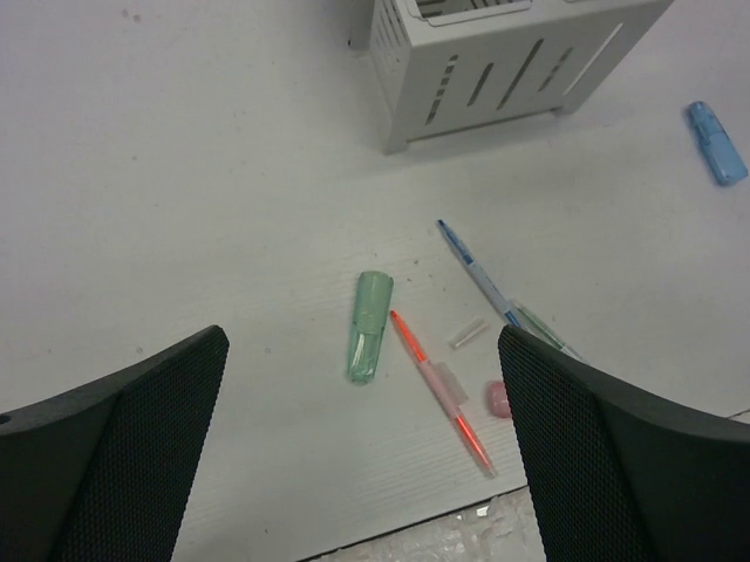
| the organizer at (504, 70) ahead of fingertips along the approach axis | 0.24 m |
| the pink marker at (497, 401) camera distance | 0.35 m |
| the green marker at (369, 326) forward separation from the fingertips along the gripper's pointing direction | 0.12 m |
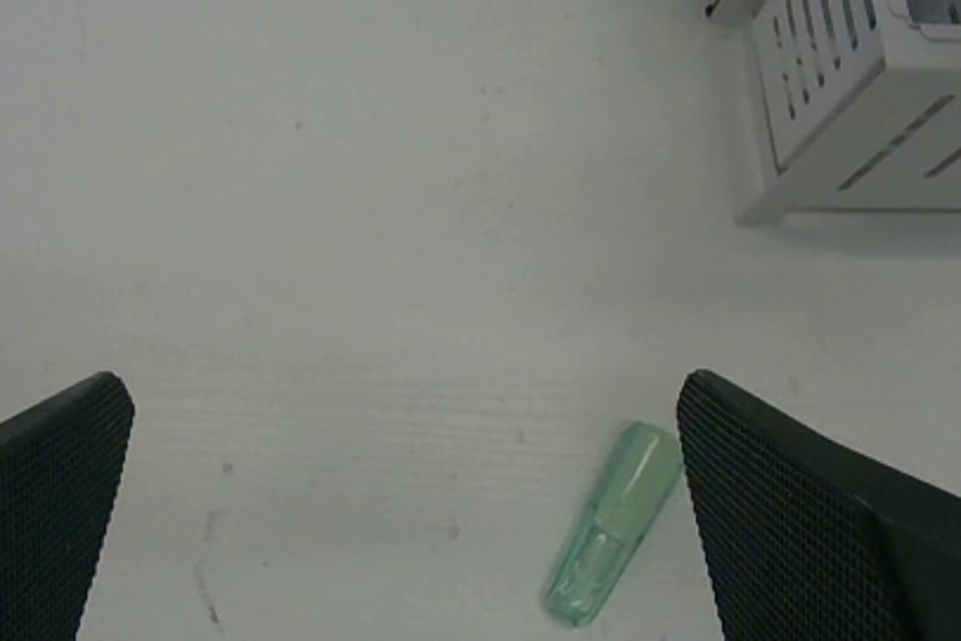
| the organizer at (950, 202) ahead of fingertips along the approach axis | 0.21 m |
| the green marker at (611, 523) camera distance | 0.36 m |
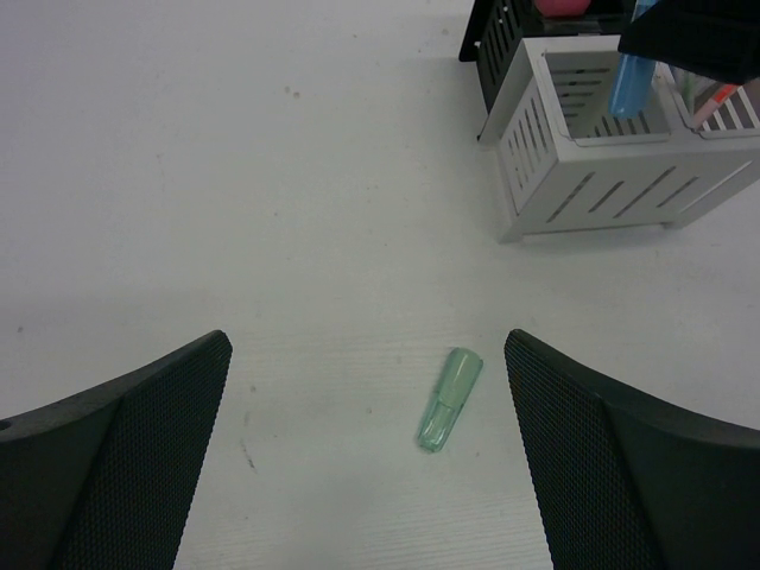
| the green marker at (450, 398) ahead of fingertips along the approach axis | 0.10 m |
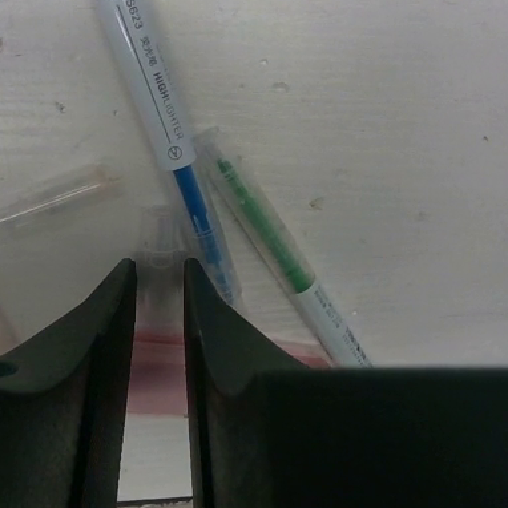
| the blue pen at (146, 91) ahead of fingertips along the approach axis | 0.03 m |
